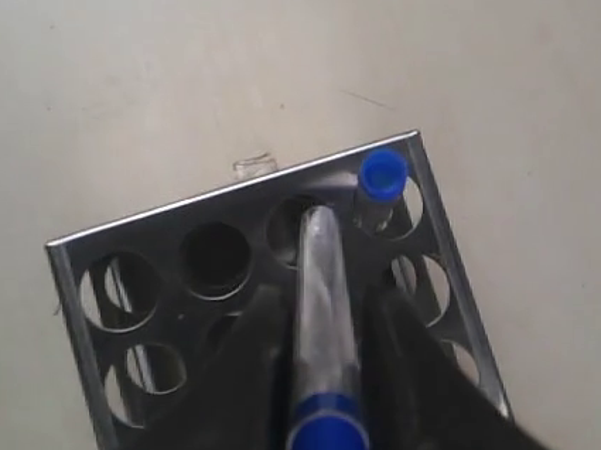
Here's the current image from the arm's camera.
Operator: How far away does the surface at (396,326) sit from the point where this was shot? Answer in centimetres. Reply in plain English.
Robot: Looking through the camera, the surface at (396,326) is about 10.1 centimetres away.
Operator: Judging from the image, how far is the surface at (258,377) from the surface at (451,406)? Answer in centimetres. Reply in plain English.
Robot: The surface at (451,406) lies at a distance from the surface at (258,377) of about 2.4 centimetres.
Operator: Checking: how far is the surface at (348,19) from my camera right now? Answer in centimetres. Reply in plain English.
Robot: In camera coordinates, the surface at (348,19) has a depth of 29.5 centimetres.
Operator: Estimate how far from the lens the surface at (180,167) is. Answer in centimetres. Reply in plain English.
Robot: The estimated depth of the surface at (180,167) from the camera is 28.5 centimetres.
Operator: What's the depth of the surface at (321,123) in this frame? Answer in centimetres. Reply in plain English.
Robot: Seen from the camera, the surface at (321,123) lies at a depth of 29.1 centimetres.
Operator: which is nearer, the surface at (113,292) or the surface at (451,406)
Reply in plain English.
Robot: Of the surface at (113,292) and the surface at (451,406), the lower depth value goes to the surface at (451,406).
